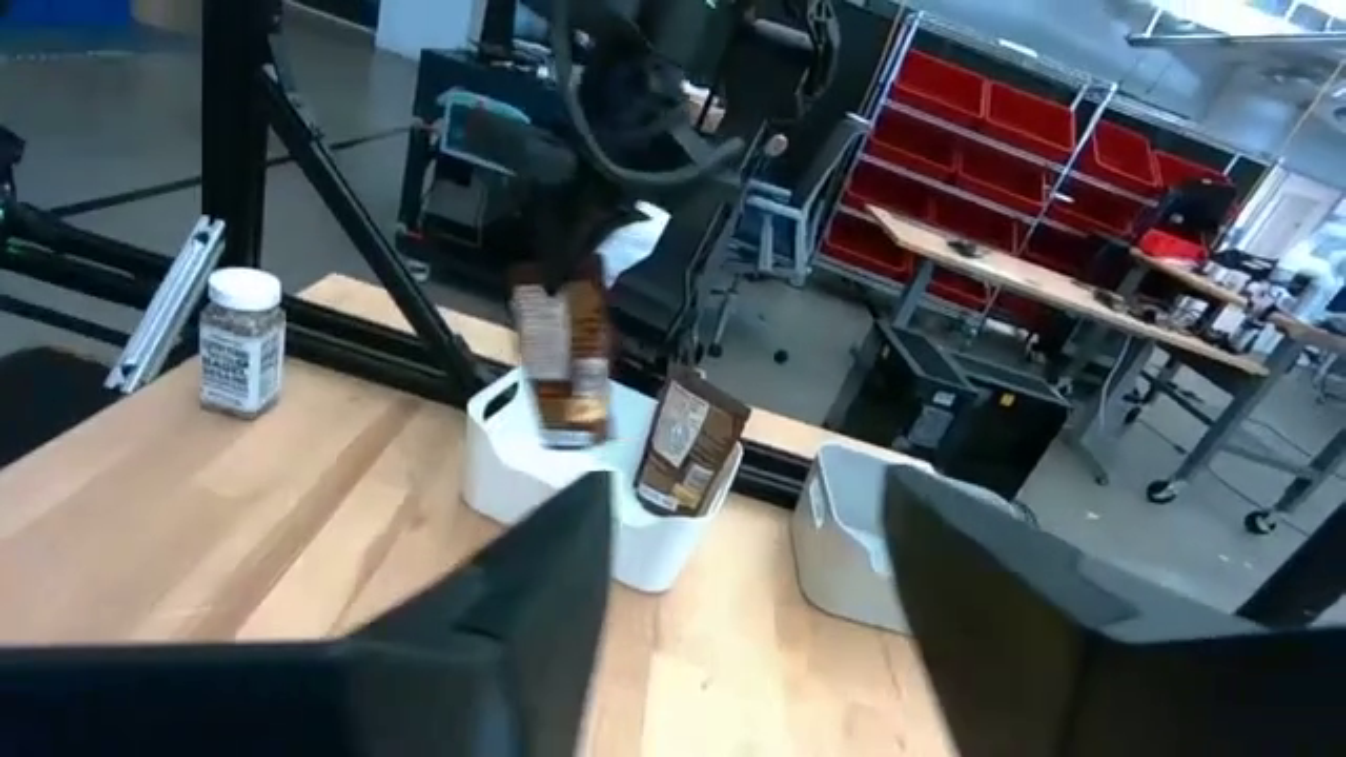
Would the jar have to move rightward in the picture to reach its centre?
Yes
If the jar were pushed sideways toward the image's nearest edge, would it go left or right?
Left
